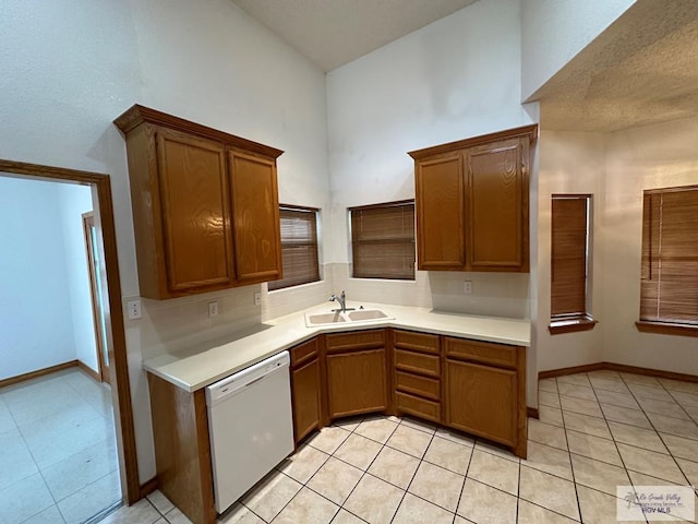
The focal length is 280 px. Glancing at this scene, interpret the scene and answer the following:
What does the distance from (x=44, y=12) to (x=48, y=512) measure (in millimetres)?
2867

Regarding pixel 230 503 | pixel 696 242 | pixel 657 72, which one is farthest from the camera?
pixel 696 242

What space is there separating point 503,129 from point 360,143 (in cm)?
144

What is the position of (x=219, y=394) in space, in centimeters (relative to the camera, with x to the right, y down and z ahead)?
(-72, 74, 156)

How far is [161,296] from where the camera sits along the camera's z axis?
1650 millimetres

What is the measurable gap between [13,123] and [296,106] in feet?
7.09

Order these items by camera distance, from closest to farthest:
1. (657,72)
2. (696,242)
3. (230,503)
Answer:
1. (230,503)
2. (657,72)
3. (696,242)

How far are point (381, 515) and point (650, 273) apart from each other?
3707mm

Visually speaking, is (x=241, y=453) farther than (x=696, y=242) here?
No

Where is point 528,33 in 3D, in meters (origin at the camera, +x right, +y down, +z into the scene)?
(1.39, -1.77, 2.17)

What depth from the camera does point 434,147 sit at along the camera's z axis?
95.0 inches

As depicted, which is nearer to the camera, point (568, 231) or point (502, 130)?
point (502, 130)

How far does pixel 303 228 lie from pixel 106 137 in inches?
72.0

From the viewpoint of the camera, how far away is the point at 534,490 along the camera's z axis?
1726 millimetres

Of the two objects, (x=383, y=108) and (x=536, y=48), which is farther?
(x=383, y=108)

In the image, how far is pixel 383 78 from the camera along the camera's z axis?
2.99 meters

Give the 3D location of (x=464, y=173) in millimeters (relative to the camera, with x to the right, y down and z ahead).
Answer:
(951, -734, 2307)

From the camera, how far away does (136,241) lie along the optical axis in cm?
178

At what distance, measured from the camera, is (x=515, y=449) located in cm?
200

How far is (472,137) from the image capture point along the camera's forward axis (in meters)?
2.46

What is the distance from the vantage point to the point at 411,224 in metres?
3.00

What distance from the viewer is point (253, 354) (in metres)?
1.85

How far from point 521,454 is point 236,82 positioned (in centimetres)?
366
